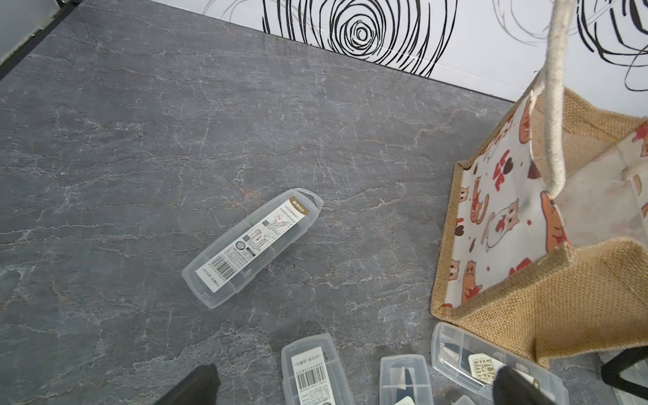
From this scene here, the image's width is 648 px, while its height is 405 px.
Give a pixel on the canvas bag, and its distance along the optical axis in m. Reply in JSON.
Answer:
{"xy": [578, 296], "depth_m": 0.213}

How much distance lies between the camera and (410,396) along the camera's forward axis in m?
0.221

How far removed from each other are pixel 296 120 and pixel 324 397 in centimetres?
29.6

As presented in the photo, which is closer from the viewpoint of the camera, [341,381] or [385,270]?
[341,381]

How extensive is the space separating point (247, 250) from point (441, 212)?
231mm

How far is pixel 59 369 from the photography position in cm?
21.7

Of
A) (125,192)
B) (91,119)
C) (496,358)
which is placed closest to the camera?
(496,358)

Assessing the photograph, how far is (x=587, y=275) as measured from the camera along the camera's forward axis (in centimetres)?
20.2

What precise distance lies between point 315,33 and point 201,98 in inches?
9.57

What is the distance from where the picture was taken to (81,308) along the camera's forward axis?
0.239 m

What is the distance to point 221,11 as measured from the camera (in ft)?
1.624

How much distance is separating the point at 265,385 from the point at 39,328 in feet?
0.544

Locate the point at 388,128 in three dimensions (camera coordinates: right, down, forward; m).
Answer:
(0.095, -0.099, 0.408)

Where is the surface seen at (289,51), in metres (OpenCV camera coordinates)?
(-0.050, -0.216, 0.457)

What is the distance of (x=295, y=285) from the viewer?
272 millimetres

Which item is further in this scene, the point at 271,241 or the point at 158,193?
the point at 158,193

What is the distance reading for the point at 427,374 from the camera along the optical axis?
9.14 inches

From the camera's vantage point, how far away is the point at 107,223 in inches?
10.87
